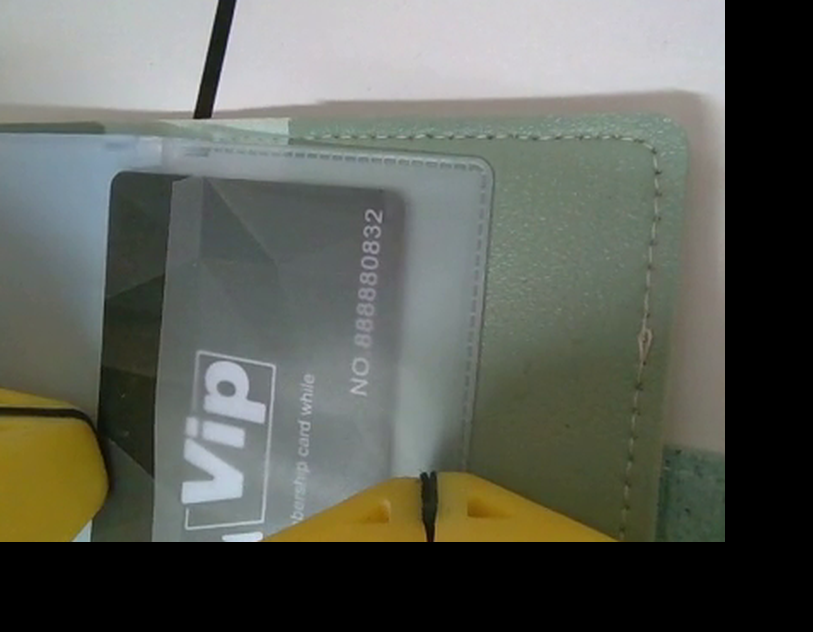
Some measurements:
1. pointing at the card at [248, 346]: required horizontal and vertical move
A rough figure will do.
Left 1in, then up 1in.
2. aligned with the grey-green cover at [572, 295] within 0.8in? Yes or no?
No.
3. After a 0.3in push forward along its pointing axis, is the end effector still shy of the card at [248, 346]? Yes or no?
Yes.
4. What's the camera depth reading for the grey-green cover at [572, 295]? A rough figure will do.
Approx. 3in.
